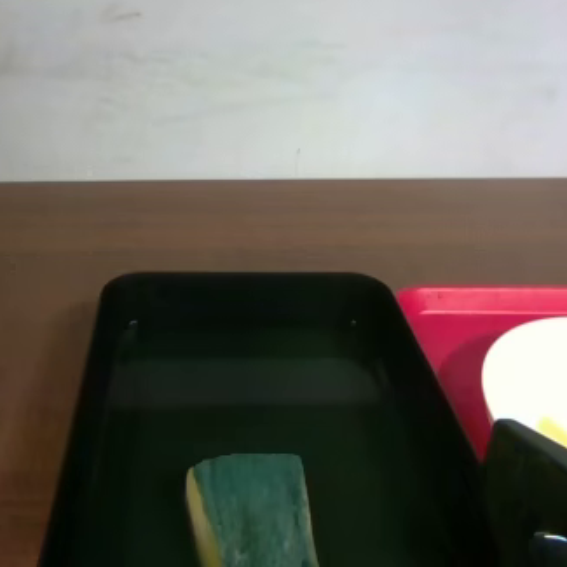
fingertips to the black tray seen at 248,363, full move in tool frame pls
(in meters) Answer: It's 0.025 m to the right, 0.152 m down and 0.226 m forward.
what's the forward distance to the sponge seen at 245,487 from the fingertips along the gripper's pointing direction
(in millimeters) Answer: About 108 mm along the axis.
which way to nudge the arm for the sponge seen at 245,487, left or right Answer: Right, judging by the image.
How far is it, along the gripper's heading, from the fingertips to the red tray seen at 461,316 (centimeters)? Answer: About 28.0 cm.
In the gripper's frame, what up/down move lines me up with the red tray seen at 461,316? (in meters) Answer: The up/down offset of the red tray seen at 461,316 from the tool axis, in the end effector's frame, is 0.150 m down.
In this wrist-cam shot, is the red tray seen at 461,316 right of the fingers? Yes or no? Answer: yes
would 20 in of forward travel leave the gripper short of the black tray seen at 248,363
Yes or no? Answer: no
